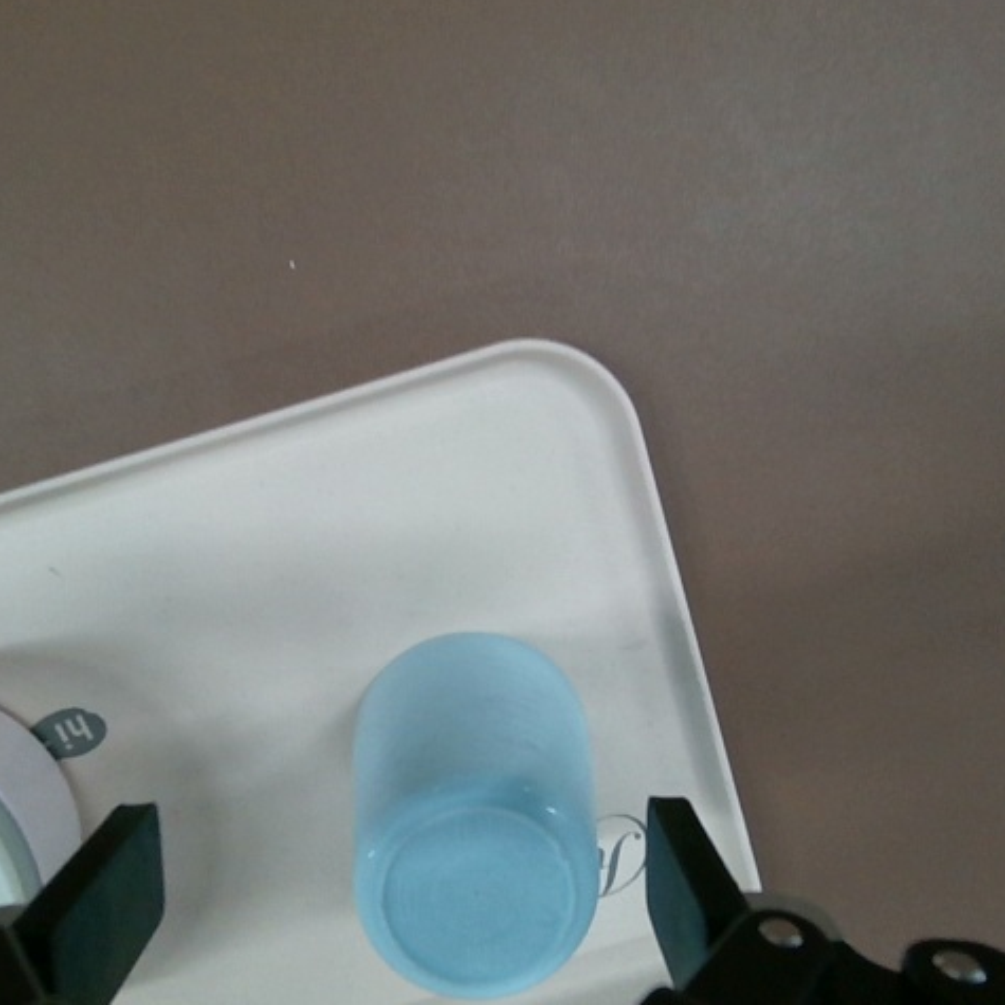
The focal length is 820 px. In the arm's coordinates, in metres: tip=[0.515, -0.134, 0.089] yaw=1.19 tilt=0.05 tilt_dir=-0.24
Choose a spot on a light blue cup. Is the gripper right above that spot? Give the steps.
Light blue cup: pixel (474, 841)
Spot straight below the gripper: (409, 799)
Gap right in the picture ≈ 0.013 m
Gap up in the picture ≈ -0.006 m
Picture right, in the arm's axes = (cos(yaw), sin(yaw)) = (cos(1.19), sin(1.19)) = (0.372, 0.928)
Picture up, in the arm's axes = (-sin(yaw), cos(yaw)) = (-0.928, 0.372)
Move = gap right × picture right + gap up × picture up = 0.013 × (0.372, 0.928) + (-0.006) × (-0.928, 0.372) = (0.010, 0.010) m
Goal = tip + move = (0.515, -0.134) + (0.010, 0.010) = (0.525, -0.124) m
Length of the move = √(0.010² + 0.010²) = 0.014 m
Lined up (within 0.02 m)? 0.014 < 0.02, so yes
